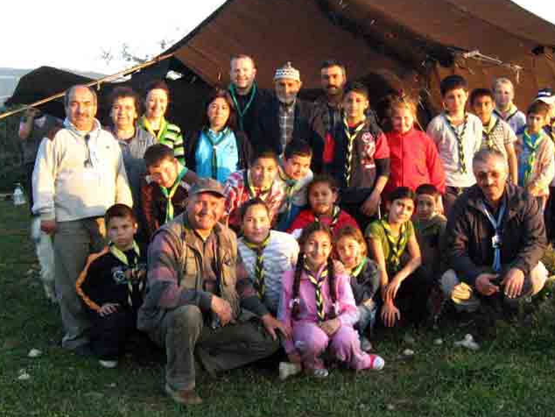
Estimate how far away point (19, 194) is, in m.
12.039
